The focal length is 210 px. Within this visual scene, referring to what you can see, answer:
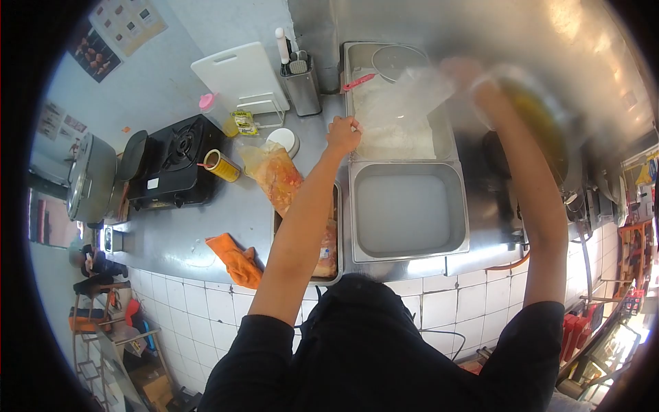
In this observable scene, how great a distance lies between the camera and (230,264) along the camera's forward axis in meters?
0.581

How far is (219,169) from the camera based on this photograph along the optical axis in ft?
1.842

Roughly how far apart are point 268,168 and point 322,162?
0.221 metres

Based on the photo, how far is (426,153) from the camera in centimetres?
70.6

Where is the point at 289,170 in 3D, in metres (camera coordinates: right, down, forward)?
(-0.174, -0.093, 0.558)

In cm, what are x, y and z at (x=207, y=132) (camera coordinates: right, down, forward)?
(-55.5, -27.6, 62.6)

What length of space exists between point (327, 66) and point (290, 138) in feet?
0.943

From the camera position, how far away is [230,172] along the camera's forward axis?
626mm

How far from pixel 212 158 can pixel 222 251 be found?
31.0 cm

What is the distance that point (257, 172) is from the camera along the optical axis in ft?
1.759

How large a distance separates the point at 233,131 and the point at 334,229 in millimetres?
556

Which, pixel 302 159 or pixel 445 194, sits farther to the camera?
pixel 302 159

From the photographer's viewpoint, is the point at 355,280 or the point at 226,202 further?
the point at 226,202

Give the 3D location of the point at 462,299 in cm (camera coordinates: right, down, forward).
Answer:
(85.4, 73.8, 136.6)

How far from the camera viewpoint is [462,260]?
0.628m

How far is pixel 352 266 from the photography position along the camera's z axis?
1.118 m

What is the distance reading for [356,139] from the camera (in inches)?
18.71

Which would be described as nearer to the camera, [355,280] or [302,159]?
[355,280]

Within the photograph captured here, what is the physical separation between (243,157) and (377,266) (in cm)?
82.0

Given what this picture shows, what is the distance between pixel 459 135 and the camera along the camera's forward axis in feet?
2.297

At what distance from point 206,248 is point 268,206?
0.308 metres
